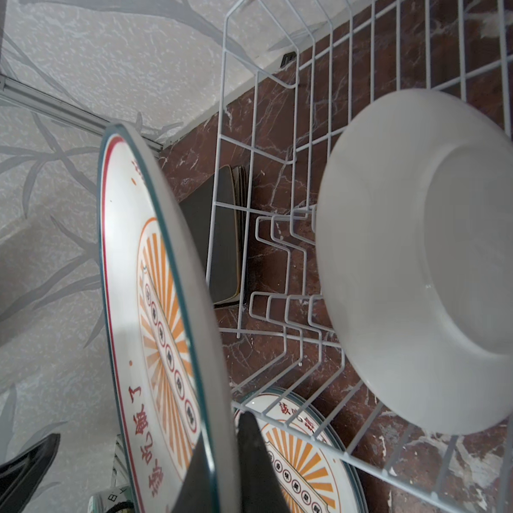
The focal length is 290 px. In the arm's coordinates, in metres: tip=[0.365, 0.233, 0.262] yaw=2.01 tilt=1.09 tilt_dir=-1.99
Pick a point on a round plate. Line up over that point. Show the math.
Round plate: at (161, 323)
Spot straight below the gripper: (366, 392)
Gap right in the image ≈ -0.060 m
Gap up in the image ≈ 0.034 m
Image right, in the arm's axes = (cos(yaw), sin(yaw)) = (cos(2.01), sin(2.01)) = (-0.425, 0.905)
Image up, in the arm's axes = (-sin(yaw), cos(yaw)) = (-0.905, -0.425)
Move = gap right · image right + gap up · image up = -0.060 · (-0.425, 0.905) + 0.034 · (-0.905, -0.425) = (-0.005, -0.069) m
Target = tip + move = (0.365, 0.233) + (-0.005, -0.069) = (0.360, 0.164) m
Length of the move = √((-0.005)² + (-0.069)²) = 0.069 m
Lined up already (within 0.02 m)? 0.069 ≥ 0.02, so no
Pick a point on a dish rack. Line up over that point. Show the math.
Dish rack: at (284, 316)
Spot straight below the gripper: (366, 392)
Gap right in the image ≈ -0.175 m
Gap up in the image ≈ 0.057 m
Image right, in the arm's axes = (cos(yaw), sin(yaw)) = (cos(2.01), sin(2.01)) = (-0.425, 0.905)
Image up, in the arm's axes = (-sin(yaw), cos(yaw)) = (-0.905, -0.425)
Move = gap right · image right + gap up · image up = -0.175 · (-0.425, 0.905) + 0.057 · (-0.905, -0.425) = (0.023, -0.183) m
Target = tip + move = (0.365, 0.233) + (0.023, -0.183) = (0.388, 0.050) m
Length of the move = √(0.023² + (-0.183)²) = 0.184 m
Lined up already (within 0.02 m)? 0.184 ≥ 0.02, so no
